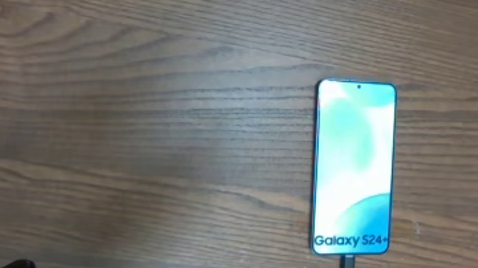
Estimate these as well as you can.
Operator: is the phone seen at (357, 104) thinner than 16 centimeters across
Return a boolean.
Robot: True
